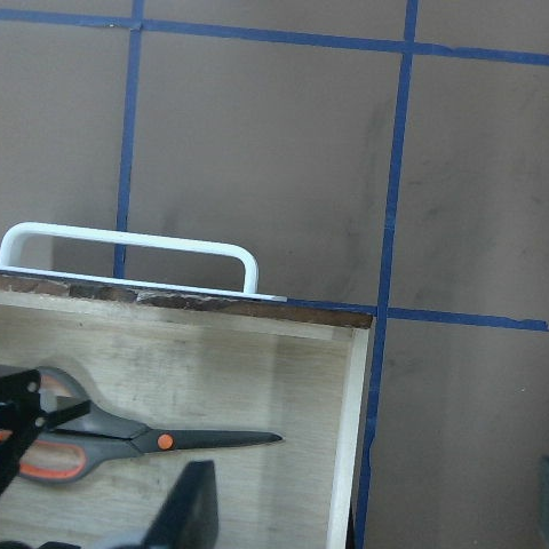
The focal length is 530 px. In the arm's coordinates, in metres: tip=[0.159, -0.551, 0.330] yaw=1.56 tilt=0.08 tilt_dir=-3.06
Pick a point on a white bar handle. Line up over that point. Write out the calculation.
White bar handle: at (13, 243)
Where the gripper would land: (356, 362)
Error right in the image ≈ -0.223 m
Error up in the image ≈ 0.080 m
Image right, in the arm's axes = (cos(yaw), sin(yaw)) = (cos(1.56), sin(1.56)) = (0.011, 1.000)
Image up, in the arm's axes = (-sin(yaw), cos(yaw)) = (-1.000, 0.011)
Move = error right × image right + error up × image up = -0.223 × (0.011, 1.000) + 0.080 × (-1.000, 0.011) = (-0.082, -0.222) m
Target = tip + move = (0.159, -0.551) + (-0.082, -0.222) = (0.077, -0.773) m
Distance to move = √((-0.082)² + (-0.222)²) = 0.237 m
Lined up already (within 0.02 m)? 0.237 ≥ 0.02, so no
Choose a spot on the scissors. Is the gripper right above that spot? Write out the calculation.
Scissors: at (65, 452)
Where the gripper would land: (356, 362)
Error right in the image ≈ -0.204 m
Error up in the image ≈ -0.066 m
Image right, in the arm's axes = (cos(yaw), sin(yaw)) = (cos(1.56), sin(1.56)) = (0.011, 1.000)
Image up, in the arm's axes = (-sin(yaw), cos(yaw)) = (-1.000, 0.011)
Move = error right × image right + error up × image up = -0.204 × (0.011, 1.000) + (-0.066) × (-1.000, 0.011) = (0.064, -0.205) m
Target = tip + move = (0.159, -0.551) + (0.064, -0.205) = (0.223, -0.756) m
Distance to move = √(0.064² + (-0.205)²) = 0.215 m
Lined up (within 0.02 m)? 0.215 ≥ 0.02, so no
